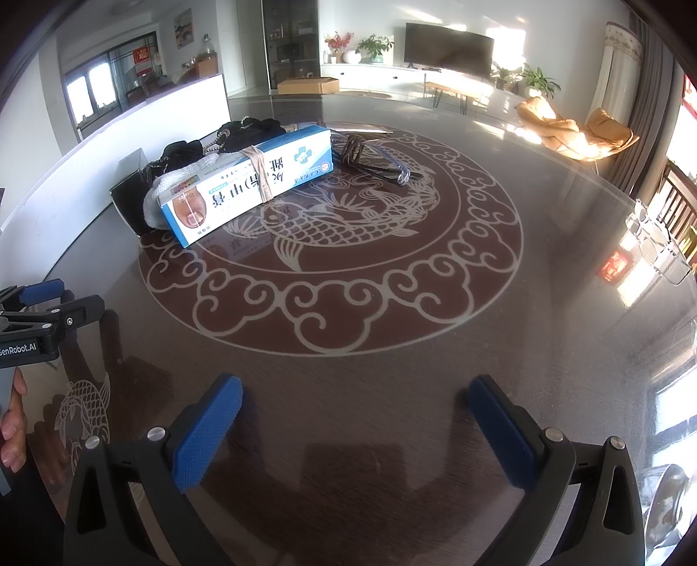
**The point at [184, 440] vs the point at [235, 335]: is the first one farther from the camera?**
no

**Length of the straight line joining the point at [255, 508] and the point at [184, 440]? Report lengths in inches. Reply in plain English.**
approx 2.0 inches

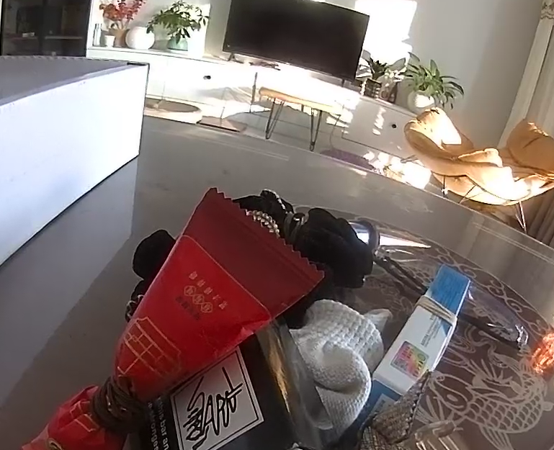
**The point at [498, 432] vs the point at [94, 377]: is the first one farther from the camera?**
yes

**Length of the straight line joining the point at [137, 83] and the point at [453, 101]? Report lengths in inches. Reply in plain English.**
approx 111.4 inches

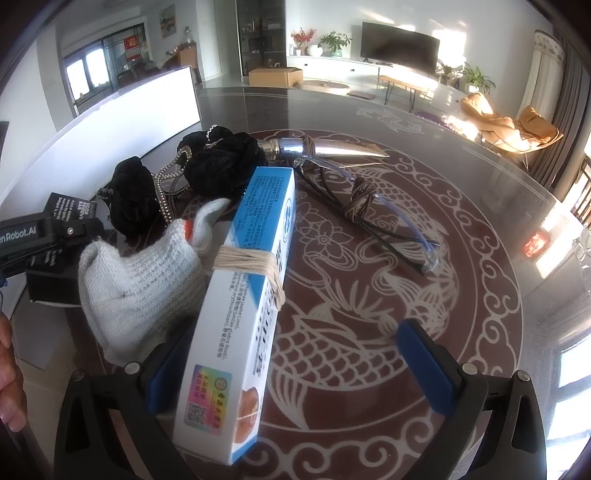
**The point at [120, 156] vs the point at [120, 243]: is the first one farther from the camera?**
yes

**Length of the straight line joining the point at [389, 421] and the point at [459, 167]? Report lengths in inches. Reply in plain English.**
approx 11.1 inches

